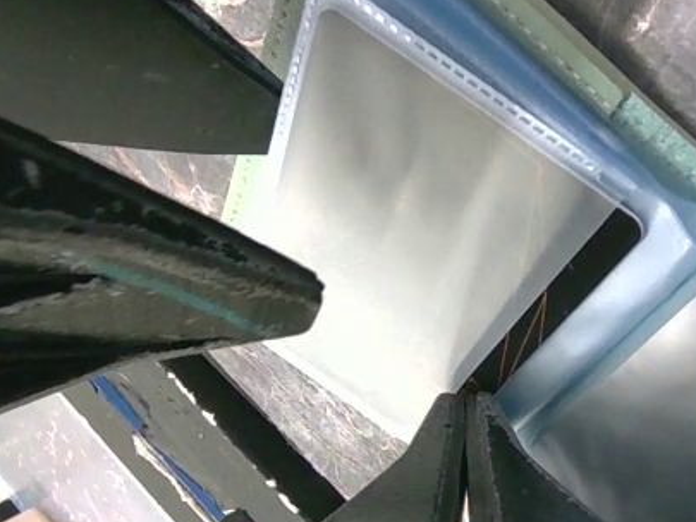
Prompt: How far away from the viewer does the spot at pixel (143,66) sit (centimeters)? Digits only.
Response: 11.8

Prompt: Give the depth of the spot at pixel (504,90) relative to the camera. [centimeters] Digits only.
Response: 10.6

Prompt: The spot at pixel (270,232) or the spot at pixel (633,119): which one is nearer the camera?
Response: spot at pixel (633,119)

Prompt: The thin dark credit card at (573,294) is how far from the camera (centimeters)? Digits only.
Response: 11.4

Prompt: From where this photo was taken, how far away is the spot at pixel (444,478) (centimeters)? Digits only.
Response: 9.5

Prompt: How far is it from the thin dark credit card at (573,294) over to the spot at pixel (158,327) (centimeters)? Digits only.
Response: 6.2

